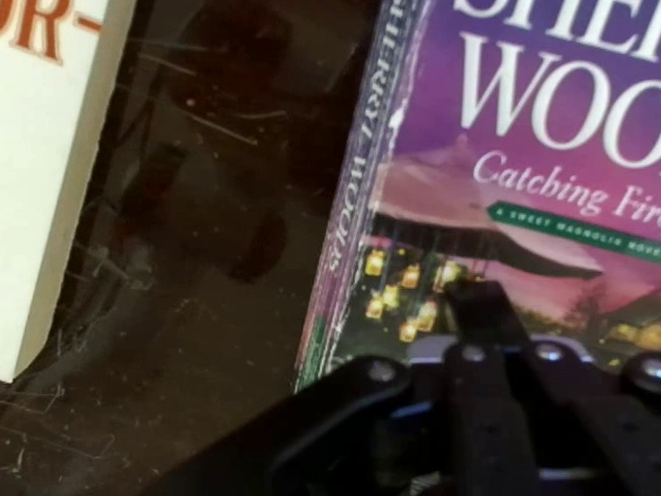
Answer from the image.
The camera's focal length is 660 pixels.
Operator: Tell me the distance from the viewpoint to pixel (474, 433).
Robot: Approx. 94 mm
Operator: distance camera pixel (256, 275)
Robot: Approx. 195 mm
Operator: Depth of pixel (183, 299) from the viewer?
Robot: Approx. 199 mm
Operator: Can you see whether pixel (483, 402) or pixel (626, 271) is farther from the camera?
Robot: Pixel (626, 271)
